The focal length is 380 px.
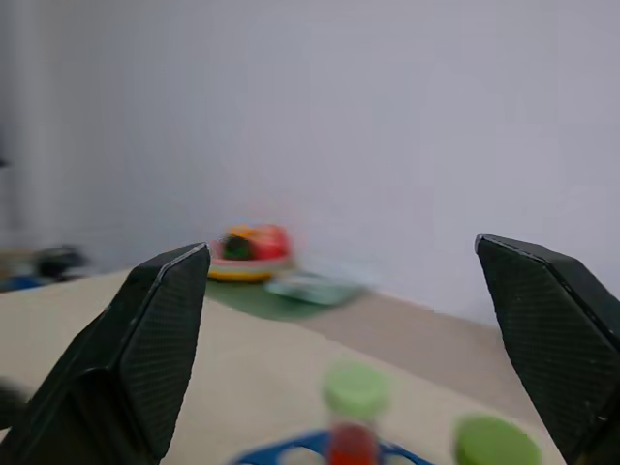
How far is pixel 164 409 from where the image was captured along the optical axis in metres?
0.070

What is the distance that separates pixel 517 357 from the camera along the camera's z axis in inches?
3.21

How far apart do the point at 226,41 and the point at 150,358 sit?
2.879 feet

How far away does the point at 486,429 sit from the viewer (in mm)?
163

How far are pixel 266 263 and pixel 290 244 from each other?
0.231ft

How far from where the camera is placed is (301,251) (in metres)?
0.784

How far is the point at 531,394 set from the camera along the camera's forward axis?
0.077 m

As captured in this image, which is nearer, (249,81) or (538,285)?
(538,285)

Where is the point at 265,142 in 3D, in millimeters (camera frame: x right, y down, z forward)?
(-81, -185, 800)

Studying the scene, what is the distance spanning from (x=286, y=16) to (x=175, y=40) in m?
0.301

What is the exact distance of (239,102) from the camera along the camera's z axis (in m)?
0.819

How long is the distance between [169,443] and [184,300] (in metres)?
0.027

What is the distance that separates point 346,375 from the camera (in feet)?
0.660

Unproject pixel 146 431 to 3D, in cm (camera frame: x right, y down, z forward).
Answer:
(-2.6, 3.4, 6.3)

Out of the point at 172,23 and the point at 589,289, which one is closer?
the point at 589,289

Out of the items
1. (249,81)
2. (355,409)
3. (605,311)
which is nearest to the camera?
(605,311)

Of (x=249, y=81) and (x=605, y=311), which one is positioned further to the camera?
(x=249, y=81)

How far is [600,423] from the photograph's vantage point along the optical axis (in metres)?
0.060

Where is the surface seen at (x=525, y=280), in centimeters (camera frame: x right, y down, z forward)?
(4.6, 1.0, 7.8)

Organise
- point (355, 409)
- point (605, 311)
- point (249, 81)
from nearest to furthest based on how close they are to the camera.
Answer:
point (605, 311) < point (355, 409) < point (249, 81)

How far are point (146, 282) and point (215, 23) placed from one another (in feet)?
2.947

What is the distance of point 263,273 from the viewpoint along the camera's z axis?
2.442 feet
